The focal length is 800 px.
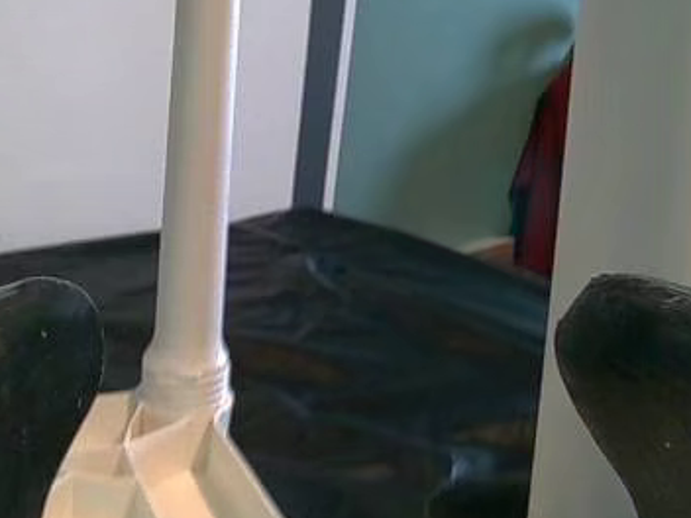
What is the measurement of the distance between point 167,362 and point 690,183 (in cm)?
32.0

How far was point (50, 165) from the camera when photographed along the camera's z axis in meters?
0.754

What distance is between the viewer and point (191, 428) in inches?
16.35

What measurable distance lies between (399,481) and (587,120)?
32.3 cm

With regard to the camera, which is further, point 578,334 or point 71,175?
point 71,175

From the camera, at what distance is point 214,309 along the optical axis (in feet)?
1.406

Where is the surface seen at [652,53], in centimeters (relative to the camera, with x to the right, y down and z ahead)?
(5.6, -3.7, 14.9)

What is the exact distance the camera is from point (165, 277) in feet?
1.352

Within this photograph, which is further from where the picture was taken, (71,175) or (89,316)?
(71,175)

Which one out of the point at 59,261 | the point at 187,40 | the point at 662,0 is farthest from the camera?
the point at 59,261

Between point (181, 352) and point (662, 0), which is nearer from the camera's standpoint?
point (662, 0)

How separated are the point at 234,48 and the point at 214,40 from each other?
14 mm

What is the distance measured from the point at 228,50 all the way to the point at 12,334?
0.345 metres

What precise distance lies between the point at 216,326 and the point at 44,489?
0.356 metres

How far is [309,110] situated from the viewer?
95.9 centimetres

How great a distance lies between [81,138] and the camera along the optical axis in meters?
0.773

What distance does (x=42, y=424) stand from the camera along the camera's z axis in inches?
3.05

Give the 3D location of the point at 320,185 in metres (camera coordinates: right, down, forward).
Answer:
(-0.032, -0.093, 0.999)

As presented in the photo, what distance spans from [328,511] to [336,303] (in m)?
0.335

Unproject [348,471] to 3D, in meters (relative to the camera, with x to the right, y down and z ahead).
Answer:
(0.001, 0.120, 0.445)

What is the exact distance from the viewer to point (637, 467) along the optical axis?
90mm

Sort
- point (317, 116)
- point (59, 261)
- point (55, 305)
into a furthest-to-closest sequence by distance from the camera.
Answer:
point (317, 116), point (59, 261), point (55, 305)

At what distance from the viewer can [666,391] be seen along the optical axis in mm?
84
